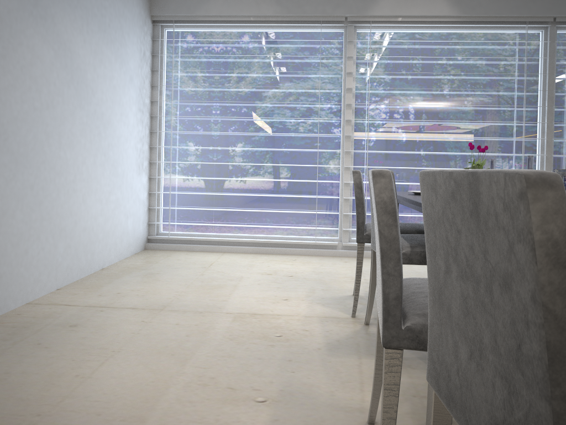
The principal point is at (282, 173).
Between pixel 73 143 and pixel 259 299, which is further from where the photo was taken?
pixel 73 143

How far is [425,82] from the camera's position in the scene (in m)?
4.40

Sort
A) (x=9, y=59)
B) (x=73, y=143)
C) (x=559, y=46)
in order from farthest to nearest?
(x=559, y=46), (x=73, y=143), (x=9, y=59)

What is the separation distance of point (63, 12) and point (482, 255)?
3000 millimetres

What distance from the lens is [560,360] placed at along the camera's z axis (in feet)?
1.58

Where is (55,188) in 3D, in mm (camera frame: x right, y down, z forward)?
(-1346, 89, 2892)

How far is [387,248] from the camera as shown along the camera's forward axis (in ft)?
3.44

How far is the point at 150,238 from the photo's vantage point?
4.47 meters

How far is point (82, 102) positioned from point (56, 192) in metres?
0.64

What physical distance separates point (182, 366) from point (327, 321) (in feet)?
2.76

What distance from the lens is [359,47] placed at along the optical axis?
4447 millimetres

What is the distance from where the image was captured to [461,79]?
4380mm

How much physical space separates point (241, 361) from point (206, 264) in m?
1.93

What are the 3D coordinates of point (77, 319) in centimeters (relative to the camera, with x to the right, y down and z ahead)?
(-100, 71, 238)

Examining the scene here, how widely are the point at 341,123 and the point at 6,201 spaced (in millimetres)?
2819

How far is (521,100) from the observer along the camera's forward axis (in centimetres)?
435

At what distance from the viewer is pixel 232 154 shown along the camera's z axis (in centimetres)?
453

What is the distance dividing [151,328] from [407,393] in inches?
47.3

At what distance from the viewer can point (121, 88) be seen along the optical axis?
381 cm

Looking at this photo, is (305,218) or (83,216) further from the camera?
(305,218)

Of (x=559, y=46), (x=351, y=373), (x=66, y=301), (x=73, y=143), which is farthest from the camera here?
(x=559, y=46)

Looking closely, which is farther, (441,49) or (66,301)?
(441,49)

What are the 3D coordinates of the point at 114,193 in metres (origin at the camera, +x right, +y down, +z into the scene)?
(-1.29, 0.15, 3.73)
